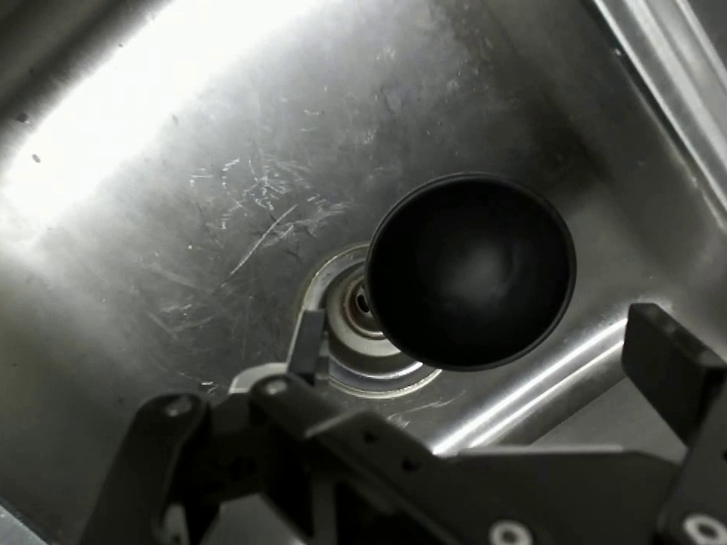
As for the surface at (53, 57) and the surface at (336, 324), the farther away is the surface at (336, 324).
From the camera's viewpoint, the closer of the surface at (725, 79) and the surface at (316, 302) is the surface at (725, 79).
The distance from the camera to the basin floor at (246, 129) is 14 in.
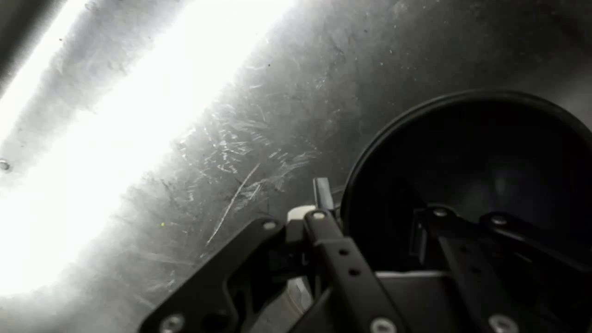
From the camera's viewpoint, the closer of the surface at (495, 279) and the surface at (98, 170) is the surface at (495, 279).
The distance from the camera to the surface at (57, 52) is 8 in.
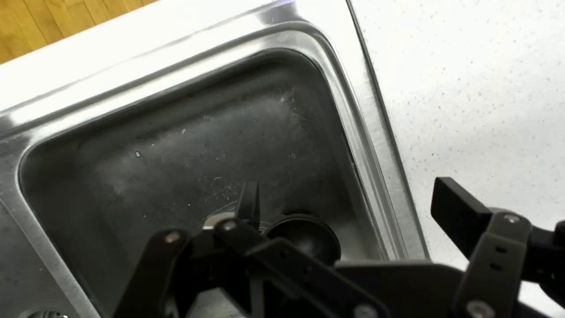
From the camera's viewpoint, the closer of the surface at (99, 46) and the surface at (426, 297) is the surface at (426, 297).
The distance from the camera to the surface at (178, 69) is 13 in.
